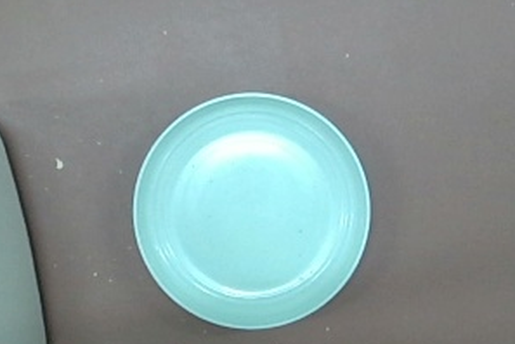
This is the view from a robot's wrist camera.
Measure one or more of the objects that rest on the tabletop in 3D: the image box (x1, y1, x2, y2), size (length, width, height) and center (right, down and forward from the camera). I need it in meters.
1. mint green plate: [134, 92, 371, 328]; [0.195, 0.194, 0.019]; [-0.005, 0.035, 0.579] m

